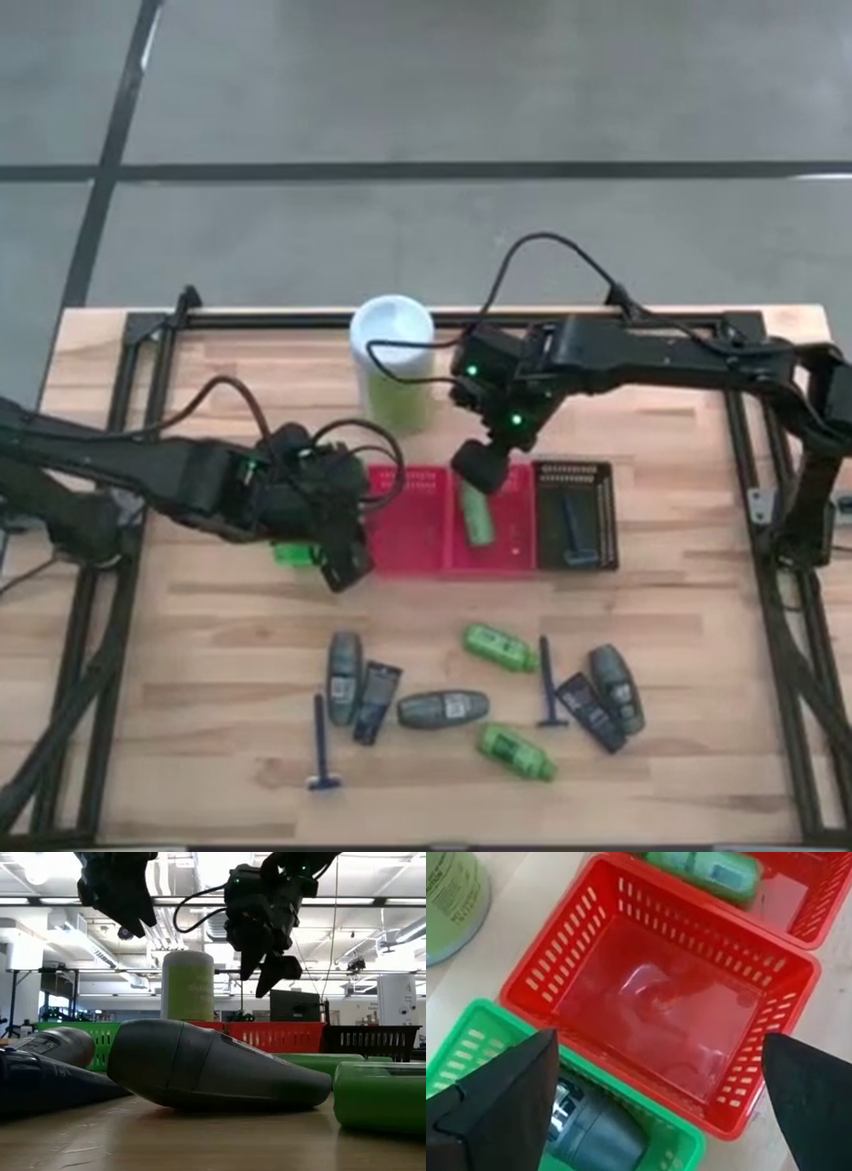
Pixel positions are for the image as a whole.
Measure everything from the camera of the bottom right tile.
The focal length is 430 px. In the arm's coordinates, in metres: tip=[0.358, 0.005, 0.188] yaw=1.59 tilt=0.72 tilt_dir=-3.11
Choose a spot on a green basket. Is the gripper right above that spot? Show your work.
Green basket: at (471, 1041)
Going straight down, the gripper lands at: (646, 1095)
Offset right in the picture ~ -0.102 m
Offset up in the picture ~ 0.033 m
Picture right, in the arm's axes = (cos(yaw), sin(yaw)) = (cos(1.59), sin(1.59)) = (-0.019, 1.000)
Picture up, in the arm's axes = (-sin(yaw), cos(yaw)) = (-1.000, -0.019)
Move = offset right * picture right + offset up * picture up = -0.102 * (-0.019, 1.000) + 0.033 * (-1.000, -0.019) = (-0.031, -0.103) m
Goal = tip + move = (0.358, 0.005) + (-0.031, -0.103) = (0.327, -0.098) m
Length of the move = sqrt((-0.031)**2 + (-0.103)**2) = 0.108 m
Lined up (within 0.02 m)? 0.108 >= 0.02, so no
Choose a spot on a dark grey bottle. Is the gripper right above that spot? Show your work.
Dark grey bottle: at (594, 1134)
Going straight down, the gripper lands at: (646, 1095)
Offset right in the picture ~ -0.028 m
Offset up in the picture ~ -0.019 m
Picture right, in the arm's axes = (cos(yaw), sin(yaw)) = (cos(1.59), sin(1.59)) = (-0.019, 1.000)
Picture up, in the arm's axes = (-sin(yaw), cos(yaw)) = (-1.000, -0.019)
Move = offset right * picture right + offset up * picture up = -0.028 * (-0.019, 1.000) + (-0.019) * (-1.000, -0.019) = (0.020, -0.028) m
Goal = tip + move = (0.358, 0.005) + (0.020, -0.028) = (0.378, -0.023) m
Length of the move = sqrt(0.020**2 + (-0.028)**2) = 0.034 m
Lined up (within 0.02 m)? 0.034 >= 0.02, so no
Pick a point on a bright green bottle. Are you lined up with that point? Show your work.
Bright green bottle: at (691, 853)
Going straight down, the gripper lands at: (646, 1095)
Offset right in the picture ~ 0.035 m
Offset up in the picture ~ 0.159 m
Picture right, in the arm's axes = (cos(yaw), sin(yaw)) = (cos(1.59), sin(1.59)) = (-0.019, 1.000)
Picture up, in the arm's axes = (-sin(yaw), cos(yaw)) = (-1.000, -0.019)
Move = offset right * picture right + offset up * picture up = 0.035 * (-0.019, 1.000) + 0.159 * (-1.000, -0.019) = (-0.160, 0.032) m
Goal = tip + move = (0.358, 0.005) + (-0.160, 0.032) = (0.198, 0.037) m
Length of the move = sqrt((-0.160)**2 + 0.032**2) = 0.163 m
Lined up (within 0.02 m)? 0.163 >= 0.02, so no
